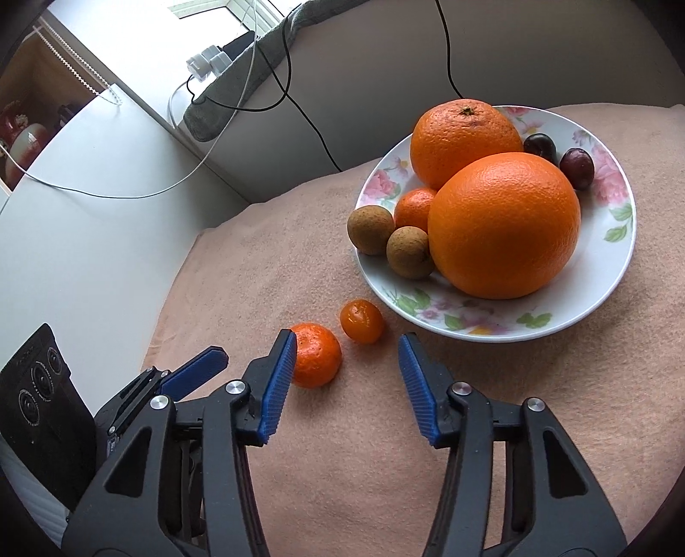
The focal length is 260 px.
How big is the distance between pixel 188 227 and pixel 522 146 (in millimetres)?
518

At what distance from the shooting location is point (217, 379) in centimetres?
21.7

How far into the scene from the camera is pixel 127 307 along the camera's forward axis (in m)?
0.320

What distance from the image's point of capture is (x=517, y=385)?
95 millimetres

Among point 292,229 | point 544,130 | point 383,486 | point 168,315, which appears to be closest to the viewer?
point 383,486

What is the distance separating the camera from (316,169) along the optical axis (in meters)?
0.446

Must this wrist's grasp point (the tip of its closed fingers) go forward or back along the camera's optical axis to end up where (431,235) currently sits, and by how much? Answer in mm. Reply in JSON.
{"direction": "back", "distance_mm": 18}

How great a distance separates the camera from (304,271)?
22.3cm

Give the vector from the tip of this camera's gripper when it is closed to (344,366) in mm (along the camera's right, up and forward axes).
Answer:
(-1, -22, 27)

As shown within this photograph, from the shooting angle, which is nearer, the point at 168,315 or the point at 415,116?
the point at 415,116

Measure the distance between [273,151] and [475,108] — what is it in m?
0.387

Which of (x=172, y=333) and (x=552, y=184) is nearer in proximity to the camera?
(x=552, y=184)

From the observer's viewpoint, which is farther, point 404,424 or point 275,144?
point 275,144

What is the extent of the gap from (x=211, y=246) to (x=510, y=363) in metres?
0.415

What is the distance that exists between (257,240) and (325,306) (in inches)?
6.12

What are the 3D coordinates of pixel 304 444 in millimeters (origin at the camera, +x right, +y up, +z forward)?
(-24, -108, 137)

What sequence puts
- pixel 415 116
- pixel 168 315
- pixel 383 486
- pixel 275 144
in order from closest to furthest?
pixel 383 486 → pixel 415 116 → pixel 168 315 → pixel 275 144

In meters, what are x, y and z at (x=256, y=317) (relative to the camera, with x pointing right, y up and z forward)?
(-0.079, -0.042, 0.227)

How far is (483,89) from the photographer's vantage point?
0.256 meters

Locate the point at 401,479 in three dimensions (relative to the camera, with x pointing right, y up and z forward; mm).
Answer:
(28, -103, 98)

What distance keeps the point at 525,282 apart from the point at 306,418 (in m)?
0.145

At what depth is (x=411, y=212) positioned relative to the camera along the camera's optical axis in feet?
0.448

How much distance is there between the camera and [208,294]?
0.312 meters

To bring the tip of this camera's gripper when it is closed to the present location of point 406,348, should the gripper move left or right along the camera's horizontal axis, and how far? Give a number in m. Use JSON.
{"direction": "right", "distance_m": 0.024}

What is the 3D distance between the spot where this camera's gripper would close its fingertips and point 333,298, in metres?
0.062

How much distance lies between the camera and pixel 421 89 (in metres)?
0.283

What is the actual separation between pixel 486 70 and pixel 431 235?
310 mm
